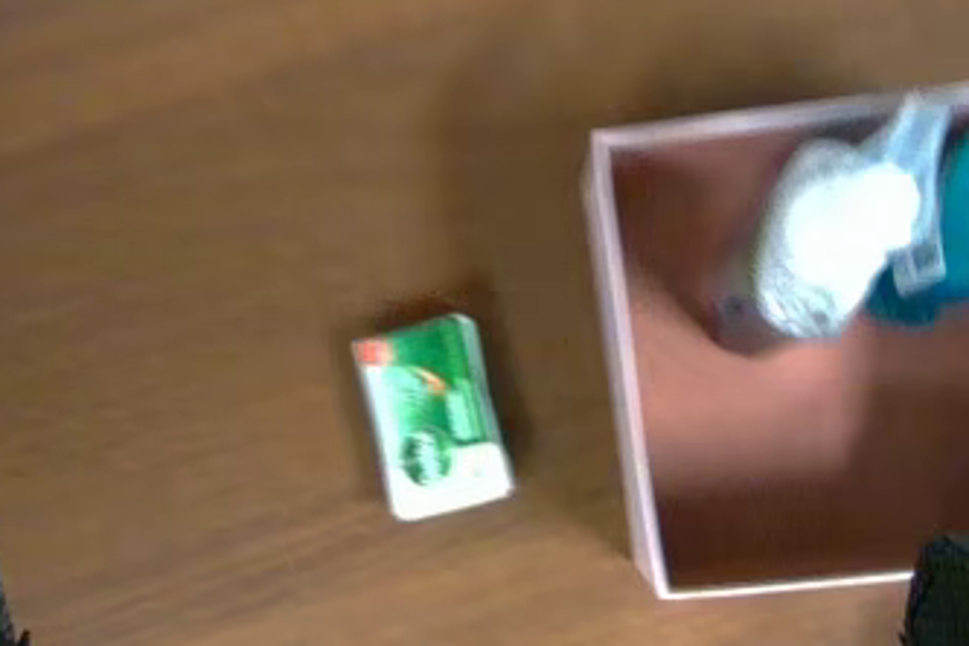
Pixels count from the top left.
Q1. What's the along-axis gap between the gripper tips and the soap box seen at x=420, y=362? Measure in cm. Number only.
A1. 31.7

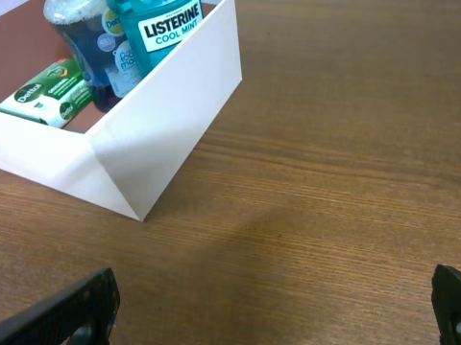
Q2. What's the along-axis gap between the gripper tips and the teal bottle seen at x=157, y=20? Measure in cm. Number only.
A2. 18.7

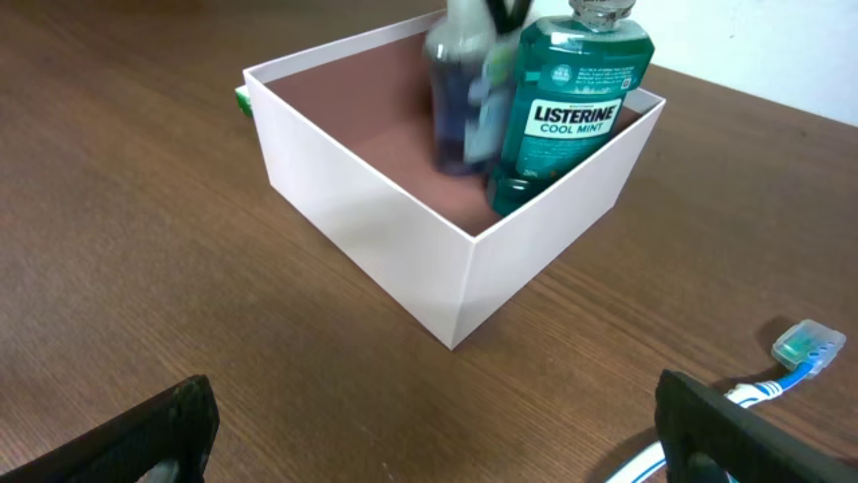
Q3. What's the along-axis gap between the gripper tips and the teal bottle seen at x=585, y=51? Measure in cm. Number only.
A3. 17.9

